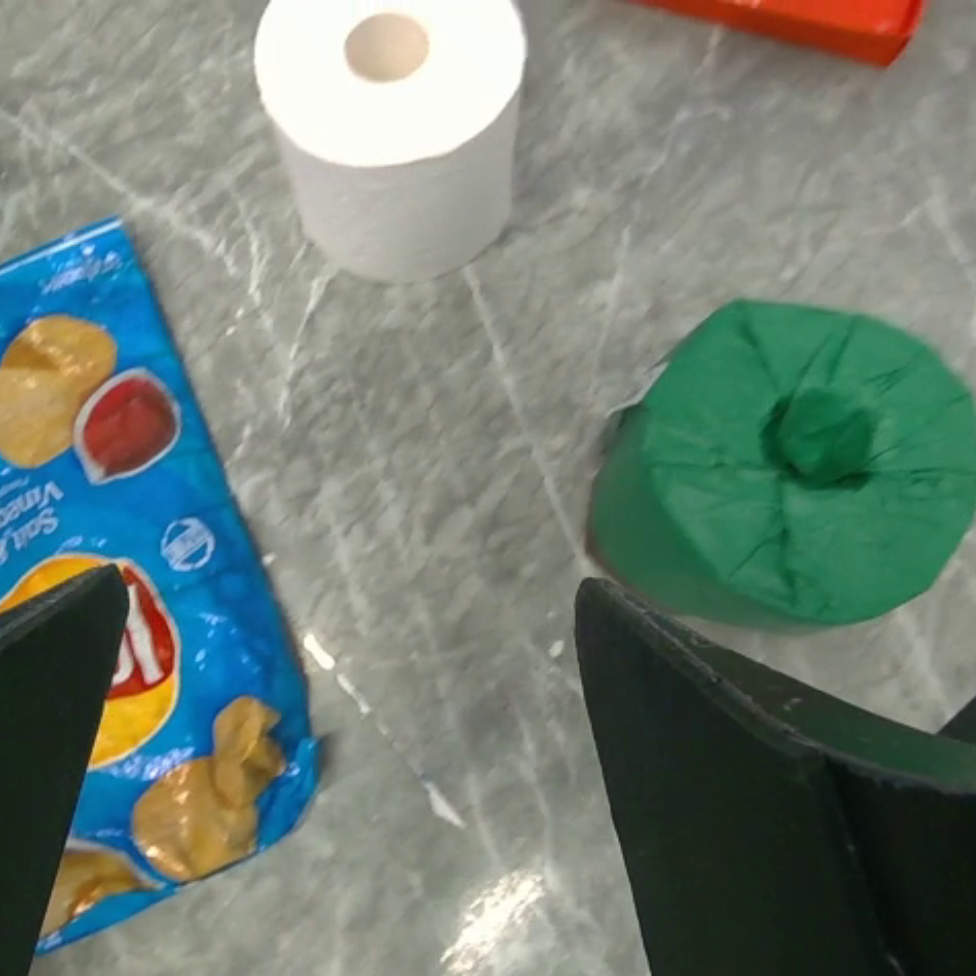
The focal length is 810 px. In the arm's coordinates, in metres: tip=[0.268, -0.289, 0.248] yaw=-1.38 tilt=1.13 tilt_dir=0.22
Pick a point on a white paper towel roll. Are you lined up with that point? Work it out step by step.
White paper towel roll: pixel (387, 93)
Spot straight below the gripper: (402, 661)
Offset right in the picture ≈ -0.001 m
Offset up in the picture ≈ 0.217 m
Picture right, in the arm's axes = (cos(yaw), sin(yaw)) = (cos(-1.38), sin(-1.38)) = (0.190, -0.982)
Picture up, in the arm's axes = (-sin(yaw), cos(yaw)) = (0.982, 0.190)
Move = offset right × picture right + offset up × picture up = -0.001 × (0.190, -0.982) + 0.217 × (0.982, 0.190) = (0.213, 0.042) m
New position = tip + move = (0.268, -0.289) + (0.213, 0.042) = (0.481, -0.247) m
Length of the move = √(0.213² + 0.042²) = 0.217 m
Lined up (within 0.02 m)? 0.217 ≥ 0.02, so no
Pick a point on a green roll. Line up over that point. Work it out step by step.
Green roll: pixel (787, 481)
Spot straight below the gripper: (402, 661)
Offset right in the picture ≈ 0.133 m
Offset up in the picture ≈ 0.053 m
Picture right, in the arm's axes = (cos(yaw), sin(yaw)) = (cos(-1.38), sin(-1.38)) = (0.190, -0.982)
Picture up, in the arm's axes = (-sin(yaw), cos(yaw)) = (0.982, 0.190)
Move = offset right × picture right + offset up × picture up = 0.133 × (0.190, -0.982) + 0.053 × (0.982, 0.190) = (0.077, -0.121) m
New position = tip + move = (0.268, -0.289) + (0.077, -0.121) = (0.345, -0.410) m
Length of the move = √(0.077² + (-0.121)²) = 0.143 m
Lined up already (within 0.02 m)? 0.143 ≥ 0.02, so no
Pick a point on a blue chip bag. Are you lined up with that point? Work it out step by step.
Blue chip bag: pixel (21, 416)
Spot straight below the gripper: (402, 661)
Offset right in the picture ≈ -0.186 m
Offset up in the picture ≈ 0.116 m
Picture right, in the arm's axes = (cos(yaw), sin(yaw)) = (cos(-1.38), sin(-1.38)) = (0.190, -0.982)
Picture up, in the arm's axes = (-sin(yaw), cos(yaw)) = (0.982, 0.190)
Move = offset right × picture right + offset up × picture up = -0.186 × (0.190, -0.982) + 0.116 × (0.982, 0.190) = (0.079, 0.205) m
New position = tip + move = (0.268, -0.289) + (0.079, 0.205) = (0.347, -0.084) m
Length of the move = √(0.079² + 0.205²) = 0.220 m
Lined up (within 0.02 m)? 0.220 ≥ 0.02, so no
